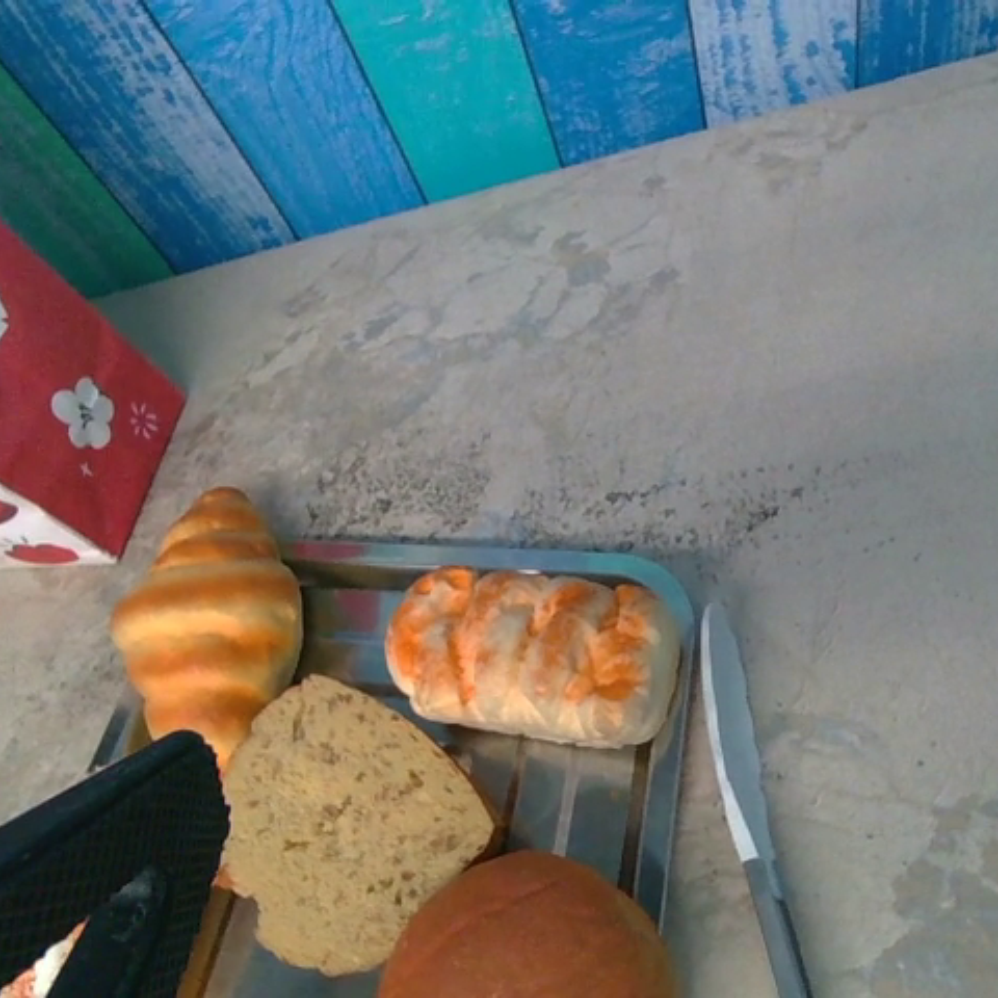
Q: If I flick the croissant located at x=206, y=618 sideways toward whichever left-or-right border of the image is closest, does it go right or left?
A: Left.
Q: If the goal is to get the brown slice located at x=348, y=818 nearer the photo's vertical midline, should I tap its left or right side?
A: Left.
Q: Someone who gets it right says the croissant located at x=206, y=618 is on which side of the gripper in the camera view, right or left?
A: Left.
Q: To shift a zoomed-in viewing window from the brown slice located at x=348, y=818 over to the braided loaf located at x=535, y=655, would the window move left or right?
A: Right.
